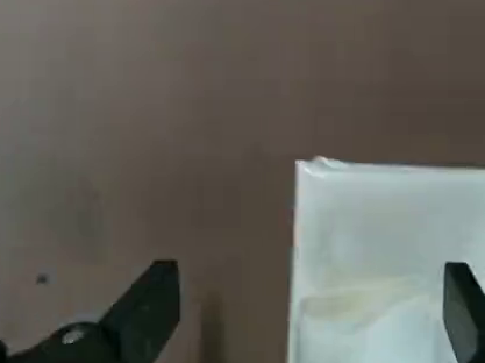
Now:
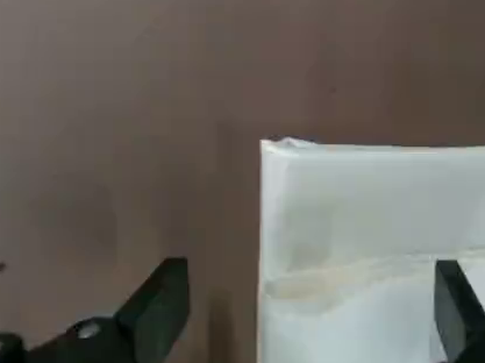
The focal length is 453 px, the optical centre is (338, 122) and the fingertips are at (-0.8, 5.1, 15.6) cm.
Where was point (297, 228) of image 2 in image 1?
[328, 247]
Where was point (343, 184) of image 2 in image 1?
[369, 203]
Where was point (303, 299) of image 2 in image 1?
[335, 315]
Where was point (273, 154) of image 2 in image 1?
[308, 173]
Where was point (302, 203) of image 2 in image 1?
[333, 221]
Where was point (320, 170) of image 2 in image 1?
[347, 189]
